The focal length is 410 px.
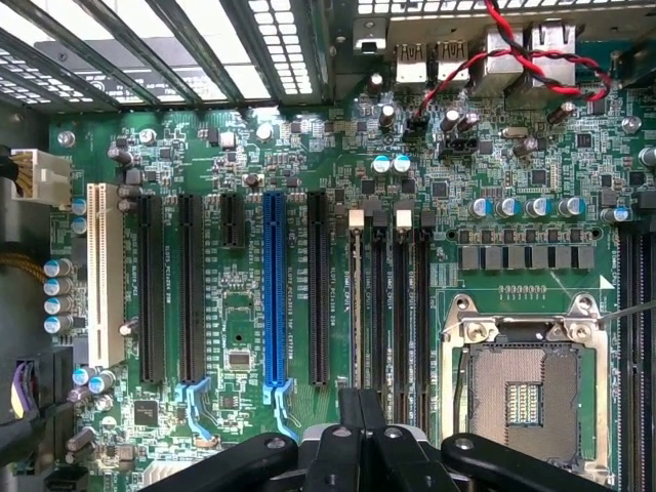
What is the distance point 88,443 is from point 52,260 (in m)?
0.091

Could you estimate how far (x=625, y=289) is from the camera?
0.184 m

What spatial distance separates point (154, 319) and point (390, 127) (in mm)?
145

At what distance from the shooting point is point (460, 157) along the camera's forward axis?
0.190m

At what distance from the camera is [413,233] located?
18.9 cm

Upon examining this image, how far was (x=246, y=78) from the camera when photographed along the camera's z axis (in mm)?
169

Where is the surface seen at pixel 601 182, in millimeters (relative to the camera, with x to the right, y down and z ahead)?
(127, -31, 185)

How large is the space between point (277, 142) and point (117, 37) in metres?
0.080

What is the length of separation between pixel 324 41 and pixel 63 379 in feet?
0.631

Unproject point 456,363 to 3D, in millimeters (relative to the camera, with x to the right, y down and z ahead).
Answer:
(61, 53, 188)

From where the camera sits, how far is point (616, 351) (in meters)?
0.185

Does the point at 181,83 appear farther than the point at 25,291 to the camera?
No

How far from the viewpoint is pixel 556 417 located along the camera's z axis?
186 mm

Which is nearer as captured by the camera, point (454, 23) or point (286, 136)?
point (454, 23)

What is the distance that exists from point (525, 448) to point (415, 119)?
0.159 meters

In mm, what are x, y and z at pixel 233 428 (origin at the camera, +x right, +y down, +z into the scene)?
(-46, 87, 196)

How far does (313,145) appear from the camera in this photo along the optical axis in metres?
0.194

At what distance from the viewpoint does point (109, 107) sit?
0.631 feet

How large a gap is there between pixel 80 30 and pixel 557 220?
203 millimetres

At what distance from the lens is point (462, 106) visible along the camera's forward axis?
189 millimetres
